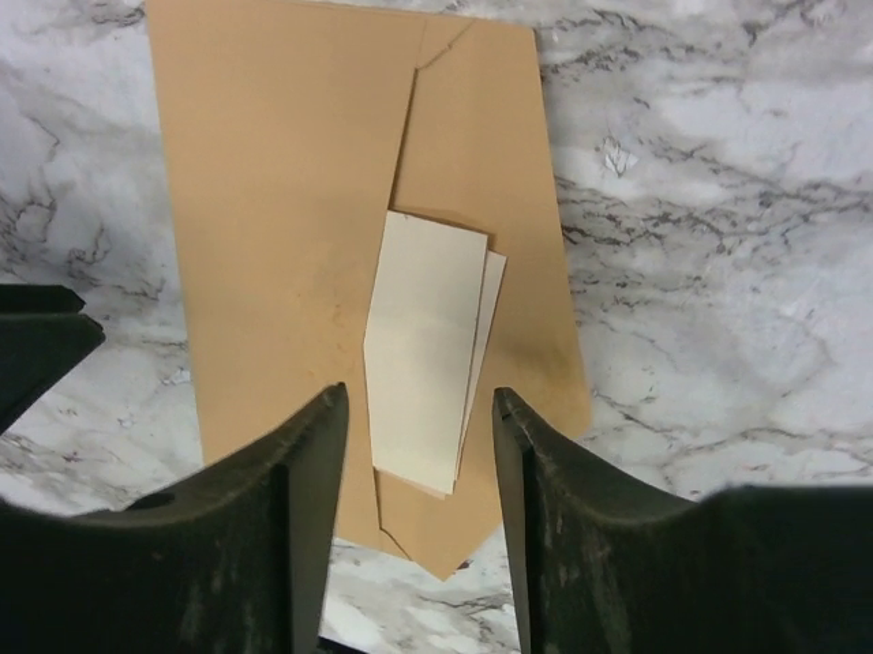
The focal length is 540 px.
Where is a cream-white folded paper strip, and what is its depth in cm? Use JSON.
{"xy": [424, 346], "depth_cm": 19.8}
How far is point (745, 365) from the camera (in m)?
0.169
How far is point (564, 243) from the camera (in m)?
0.169
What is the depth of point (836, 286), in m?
0.152
